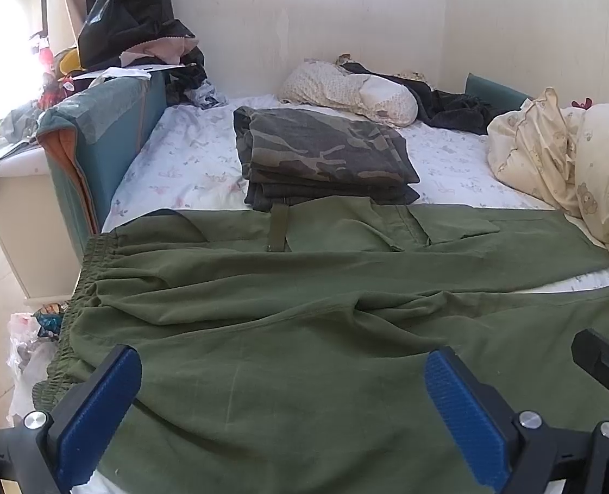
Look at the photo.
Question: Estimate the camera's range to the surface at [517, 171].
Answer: 72.4 centimeters

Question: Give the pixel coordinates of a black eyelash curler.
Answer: can't see any black eyelash curler

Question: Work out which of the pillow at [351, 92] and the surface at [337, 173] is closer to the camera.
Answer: the surface at [337, 173]

